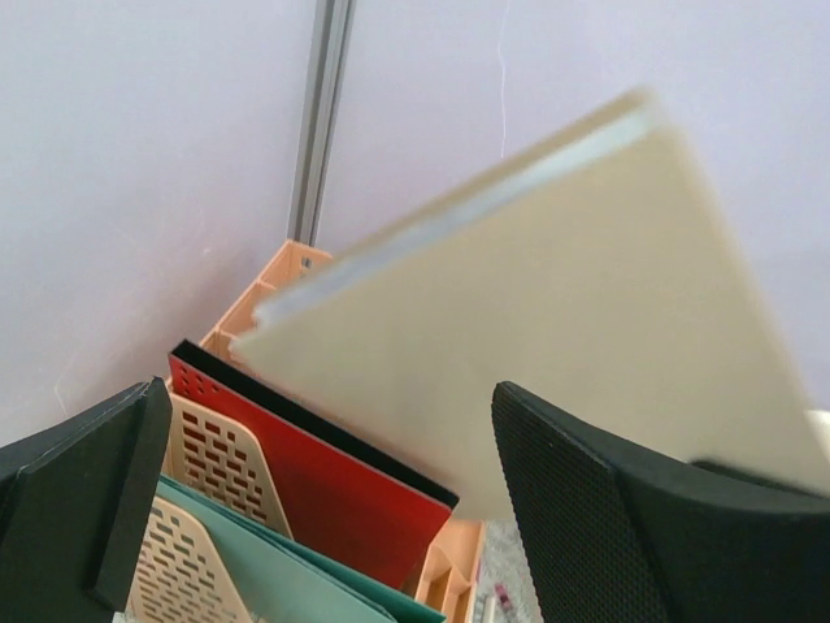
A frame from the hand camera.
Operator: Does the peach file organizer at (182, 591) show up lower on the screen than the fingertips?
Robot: yes
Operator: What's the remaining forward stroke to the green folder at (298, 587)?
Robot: 0.9 inches
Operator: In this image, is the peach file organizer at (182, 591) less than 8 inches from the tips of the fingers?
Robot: no
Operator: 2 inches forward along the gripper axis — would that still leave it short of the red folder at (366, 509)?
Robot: yes
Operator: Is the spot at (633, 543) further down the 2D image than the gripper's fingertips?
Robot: yes
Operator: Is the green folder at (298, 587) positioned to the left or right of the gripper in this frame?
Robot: left
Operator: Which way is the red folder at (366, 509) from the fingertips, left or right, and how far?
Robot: 1.0 inches to the right
